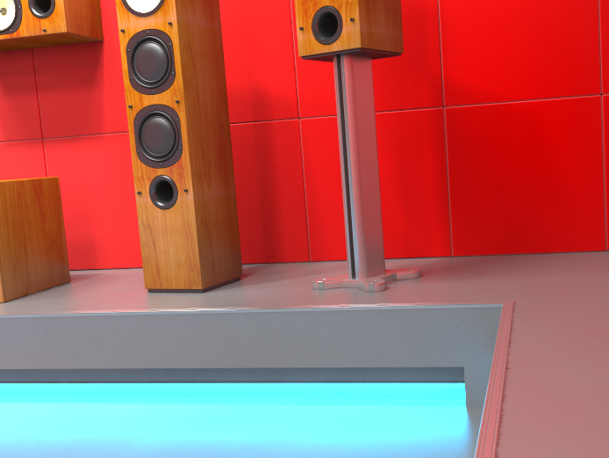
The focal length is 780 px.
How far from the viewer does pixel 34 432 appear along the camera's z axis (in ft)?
6.41

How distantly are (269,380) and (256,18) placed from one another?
1254mm

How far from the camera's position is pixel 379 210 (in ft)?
7.32

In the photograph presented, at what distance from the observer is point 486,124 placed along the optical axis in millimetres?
2519

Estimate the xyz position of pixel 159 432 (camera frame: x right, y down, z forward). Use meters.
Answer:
(-0.34, 0.48, 1.87)

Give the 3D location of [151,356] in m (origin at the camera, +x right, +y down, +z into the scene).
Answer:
(-0.40, 0.33, 2.07)

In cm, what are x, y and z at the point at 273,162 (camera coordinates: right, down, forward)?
(-11, -23, 274)

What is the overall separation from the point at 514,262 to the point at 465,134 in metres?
0.46

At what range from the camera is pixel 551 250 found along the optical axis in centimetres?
250

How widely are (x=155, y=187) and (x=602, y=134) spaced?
139 cm

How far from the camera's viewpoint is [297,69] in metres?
2.68

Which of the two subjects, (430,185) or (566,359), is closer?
(566,359)

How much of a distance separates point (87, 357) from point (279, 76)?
1.15 meters

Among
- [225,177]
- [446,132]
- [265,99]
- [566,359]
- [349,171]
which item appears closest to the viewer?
[566,359]

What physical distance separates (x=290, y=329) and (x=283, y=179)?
898mm

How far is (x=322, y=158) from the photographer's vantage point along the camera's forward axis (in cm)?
269

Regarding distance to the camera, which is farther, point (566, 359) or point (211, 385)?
point (211, 385)

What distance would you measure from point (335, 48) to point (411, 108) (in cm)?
59

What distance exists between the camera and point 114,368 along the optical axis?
91.9 inches

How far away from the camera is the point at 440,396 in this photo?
1943 millimetres

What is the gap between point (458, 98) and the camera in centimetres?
254

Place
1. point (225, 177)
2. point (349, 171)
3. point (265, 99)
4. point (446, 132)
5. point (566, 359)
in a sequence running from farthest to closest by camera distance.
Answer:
point (265, 99) > point (446, 132) > point (225, 177) > point (349, 171) > point (566, 359)

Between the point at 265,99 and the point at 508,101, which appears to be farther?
the point at 265,99
